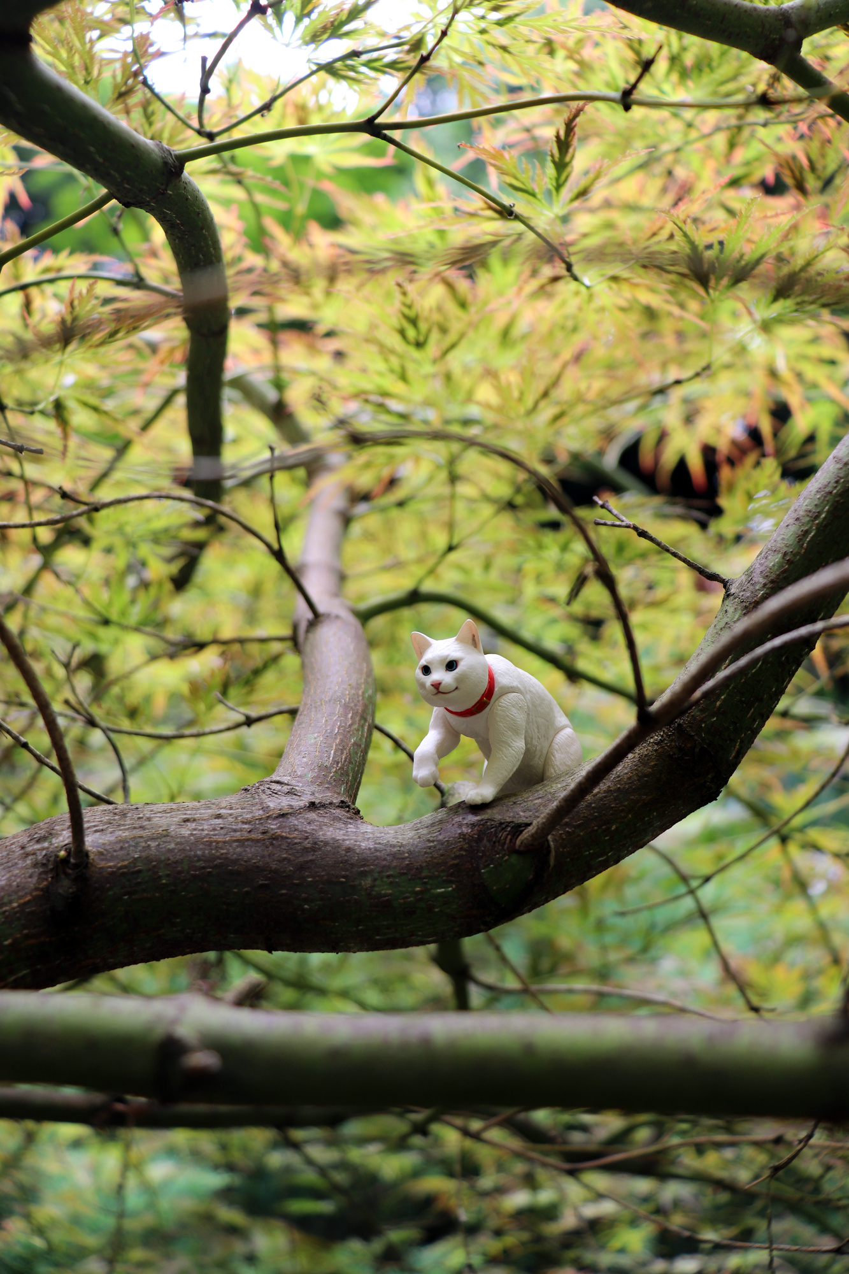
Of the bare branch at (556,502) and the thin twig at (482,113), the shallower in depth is the bare branch.
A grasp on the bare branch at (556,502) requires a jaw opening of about 4 millimetres.
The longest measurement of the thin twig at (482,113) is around 209 millimetres.
